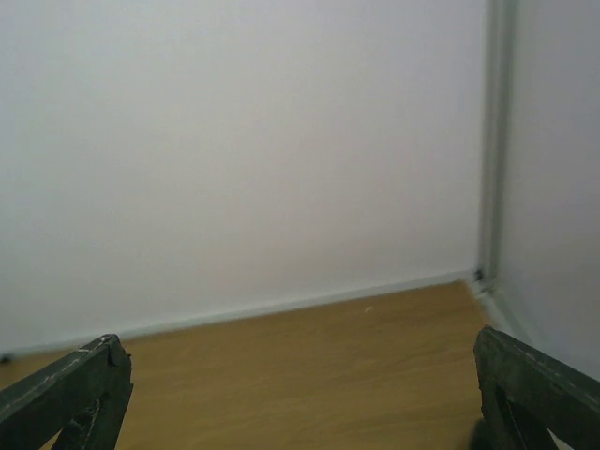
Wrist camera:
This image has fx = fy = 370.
depth reading for the surface at column 338, row 184 ... 58 cm
viewer distance to the surface at column 163, row 370 ... 63 cm
the surface at column 257, row 435 camera range ... 50 cm
nearer the camera, the surface at column 110, row 119 or the surface at column 284, row 332 ... the surface at column 110, row 119
